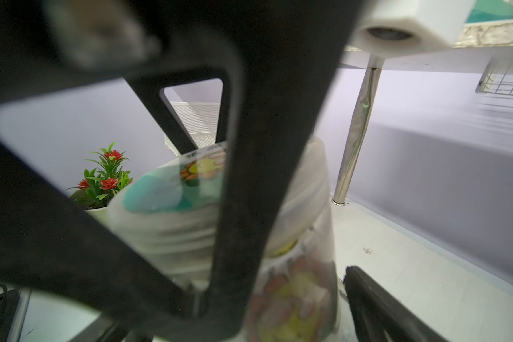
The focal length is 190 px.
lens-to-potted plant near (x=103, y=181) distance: 33.1 cm
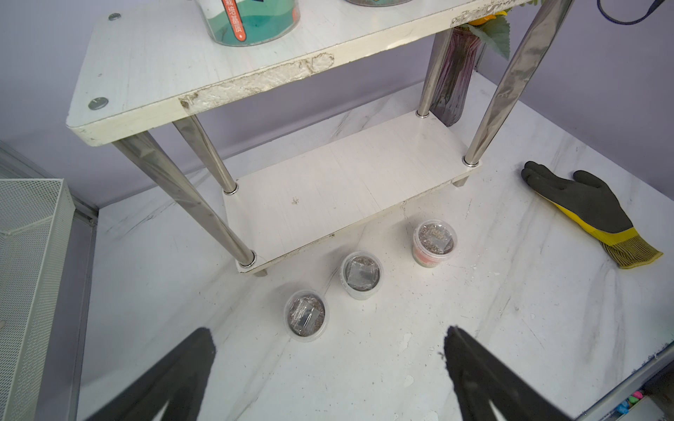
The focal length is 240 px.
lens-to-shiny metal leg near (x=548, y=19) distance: 27.9 cm
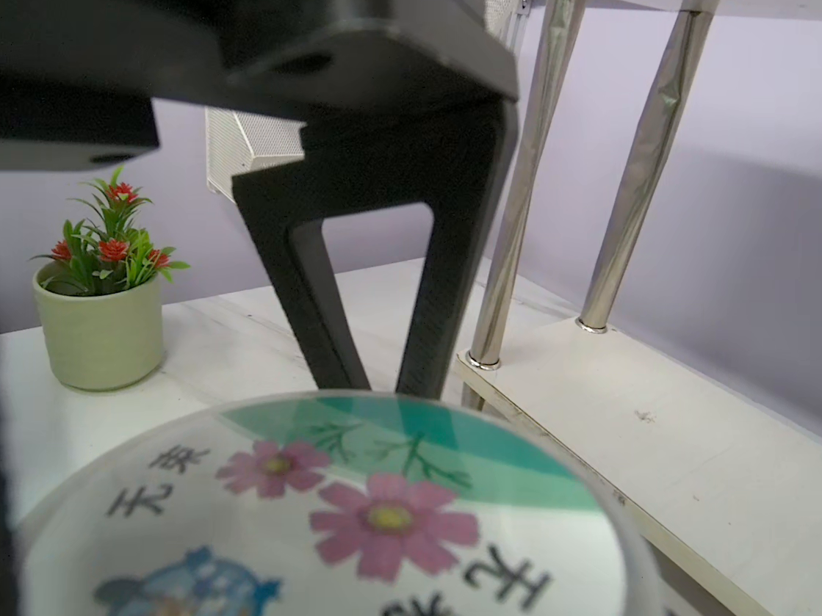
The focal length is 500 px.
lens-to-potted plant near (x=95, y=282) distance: 42.9 cm
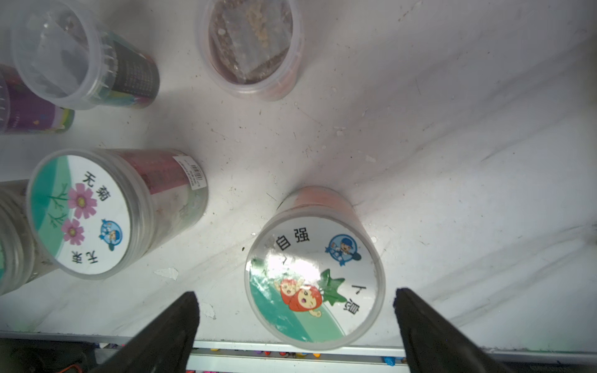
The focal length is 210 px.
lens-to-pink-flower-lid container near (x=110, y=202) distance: 13.2 cm
